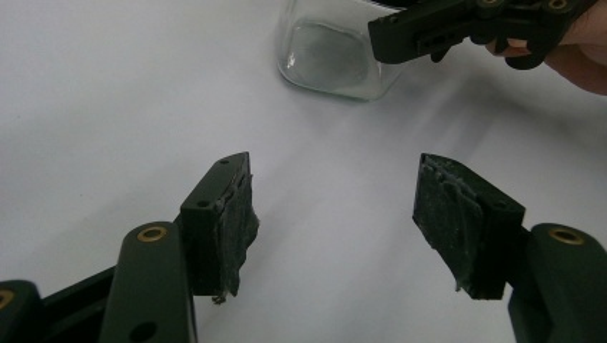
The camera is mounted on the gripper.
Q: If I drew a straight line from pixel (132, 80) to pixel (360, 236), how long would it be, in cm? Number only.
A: 13.9
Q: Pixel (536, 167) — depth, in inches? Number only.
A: 8.3
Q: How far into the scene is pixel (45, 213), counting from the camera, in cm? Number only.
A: 12.1
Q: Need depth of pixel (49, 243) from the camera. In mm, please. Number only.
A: 117
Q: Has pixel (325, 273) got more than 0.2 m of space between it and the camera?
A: nope
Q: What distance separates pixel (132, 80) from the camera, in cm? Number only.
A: 15.8
